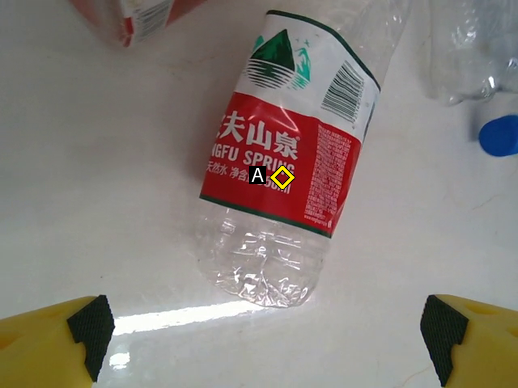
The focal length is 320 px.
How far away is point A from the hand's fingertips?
6.2 cm
